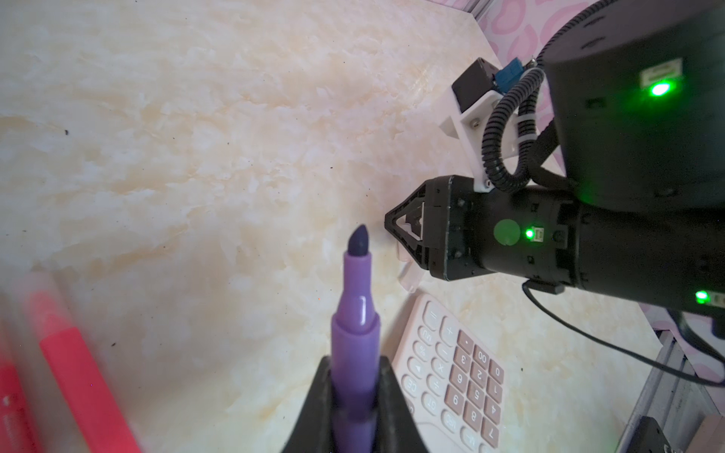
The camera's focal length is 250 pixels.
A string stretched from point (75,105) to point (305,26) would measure 0.252 m.
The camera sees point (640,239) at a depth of 0.110 m.
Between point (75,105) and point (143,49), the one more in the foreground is point (75,105).
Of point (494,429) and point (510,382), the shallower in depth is point (494,429).
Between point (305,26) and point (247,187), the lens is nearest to point (247,187).
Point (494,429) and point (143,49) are 0.438 m apart.
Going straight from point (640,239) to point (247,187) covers 0.247 m.
